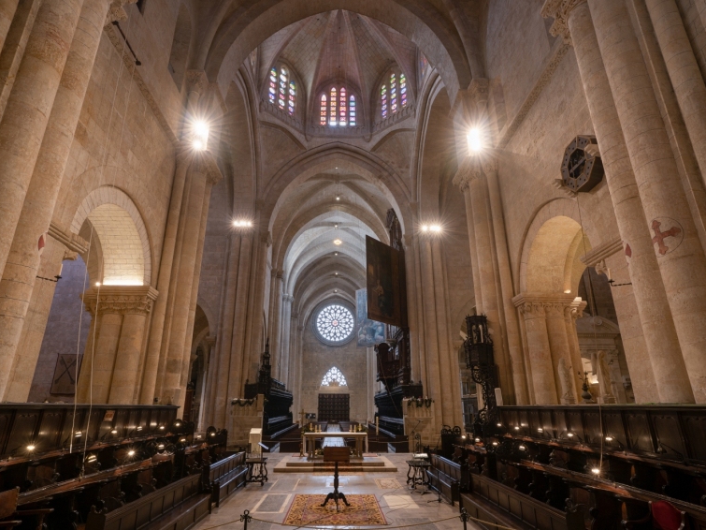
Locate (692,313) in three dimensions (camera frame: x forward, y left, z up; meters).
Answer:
(4.48, -3.61, -0.51)

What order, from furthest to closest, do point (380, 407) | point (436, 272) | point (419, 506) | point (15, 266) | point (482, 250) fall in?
point (380, 407), point (436, 272), point (482, 250), point (419, 506), point (15, 266)

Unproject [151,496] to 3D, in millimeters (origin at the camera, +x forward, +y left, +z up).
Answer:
(4427, 2122, -2443)

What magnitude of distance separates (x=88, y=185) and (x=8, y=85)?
221cm

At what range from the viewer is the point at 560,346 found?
9.28 metres

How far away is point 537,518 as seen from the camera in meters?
4.08

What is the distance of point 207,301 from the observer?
57.6ft

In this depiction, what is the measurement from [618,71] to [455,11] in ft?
27.3

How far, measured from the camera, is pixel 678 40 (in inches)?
205

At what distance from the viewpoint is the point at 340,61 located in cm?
2112

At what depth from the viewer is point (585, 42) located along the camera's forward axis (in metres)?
6.46

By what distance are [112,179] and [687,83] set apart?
28.4ft

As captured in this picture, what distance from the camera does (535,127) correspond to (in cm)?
896

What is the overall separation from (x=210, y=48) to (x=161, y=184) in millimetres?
4562

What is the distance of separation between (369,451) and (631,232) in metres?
11.0

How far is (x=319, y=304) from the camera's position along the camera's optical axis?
135 ft

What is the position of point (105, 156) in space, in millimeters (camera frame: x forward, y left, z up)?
(7209, 4260, 1859)

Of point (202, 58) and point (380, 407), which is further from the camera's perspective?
point (380, 407)

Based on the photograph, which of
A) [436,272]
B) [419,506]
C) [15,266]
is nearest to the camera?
[15,266]

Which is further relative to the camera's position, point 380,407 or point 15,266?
point 380,407

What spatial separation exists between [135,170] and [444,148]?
12.8 meters

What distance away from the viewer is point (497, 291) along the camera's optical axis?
10.2m

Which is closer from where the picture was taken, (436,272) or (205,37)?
(205,37)
